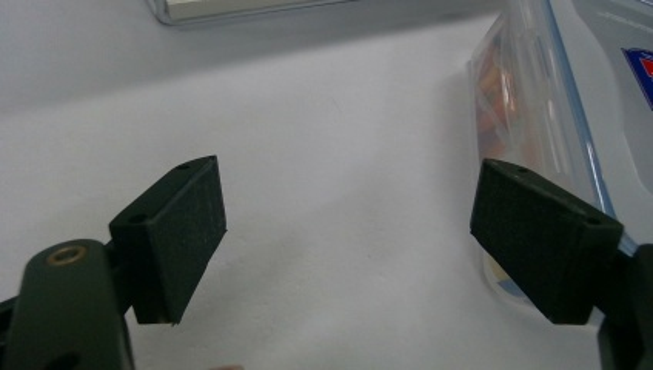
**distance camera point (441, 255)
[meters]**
Estimated at 0.161 meters.

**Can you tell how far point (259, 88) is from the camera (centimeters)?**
Maybe 18.5 centimeters.

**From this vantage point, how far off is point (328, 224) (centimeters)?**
Its depth is about 15.4 centimeters.

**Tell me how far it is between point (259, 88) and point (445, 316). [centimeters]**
14.8 centimeters

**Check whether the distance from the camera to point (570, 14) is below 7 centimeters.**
no

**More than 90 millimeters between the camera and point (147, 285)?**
no

